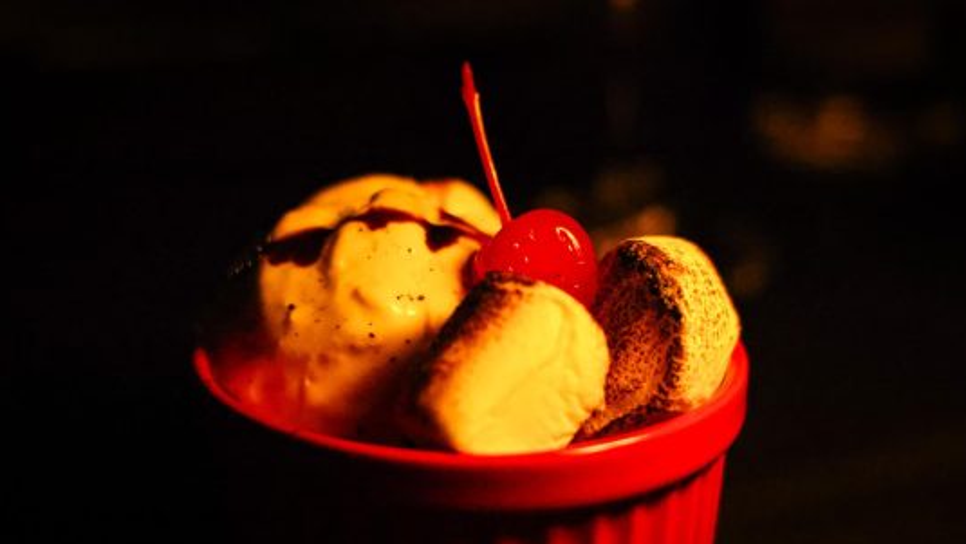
<question>Tell me how far it is between the dessert in bowl located at column 472, row 427 and the ribbed ceramic bowl located at column 483, row 541. (Unit: millimeters)</question>
<answer>around 20mm</answer>
<question>What's the distance from my viewpoint to the ribbed ceramic bowl located at column 483, row 541? (Unit: millimeters)</question>
<answer>around 303mm</answer>
<question>depth from camera for the maraschino cherry located at column 529, row 230
(Unit: millimeters)</question>
<answer>around 319mm</answer>
<question>Now find how far the vanilla ice cream scoop located at column 362, row 295 is from the maraschino cherry located at column 529, row 230. (Unit: millimeters)</question>
<answer>around 31mm</answer>
<question>I want to know how far point column 703, row 353 is from the camera. (Unit: millimeters)</question>
<answer>around 310mm</answer>
<question>Point column 594, row 501 is how far from the toasted marshmallow located at column 510, row 371? (Unit: millimeters)</question>
<answer>around 27mm</answer>
<question>Next, the distance between point column 620, row 353 and point column 399, row 234. (Unit: millimeters)</question>
<answer>around 43mm</answer>
